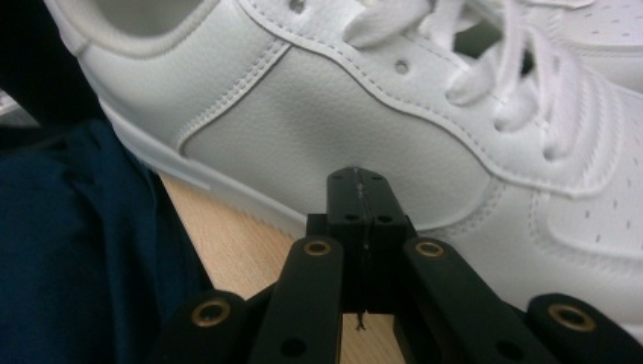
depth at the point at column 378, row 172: 0.129 meters
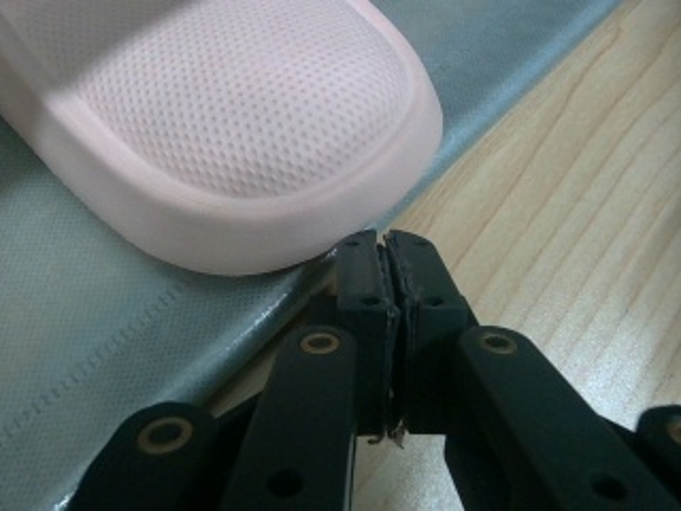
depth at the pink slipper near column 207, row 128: 0.097 meters
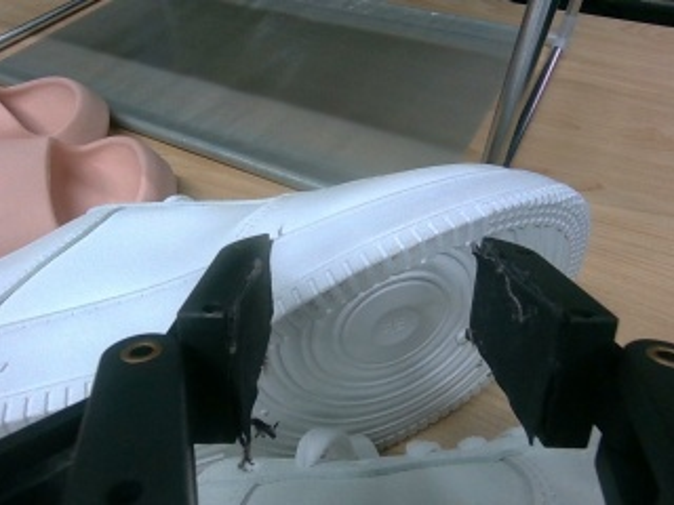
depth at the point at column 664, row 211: 0.277 meters
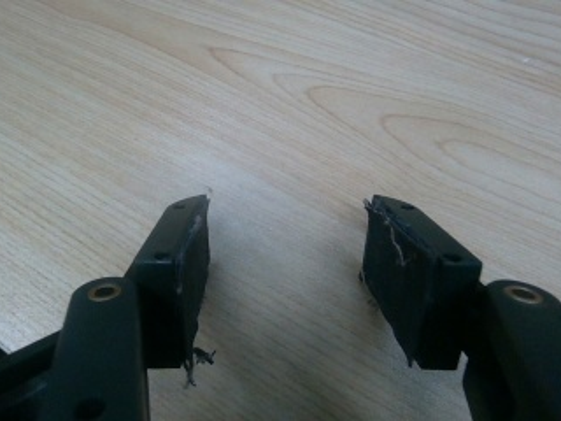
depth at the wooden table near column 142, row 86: 0.150 meters
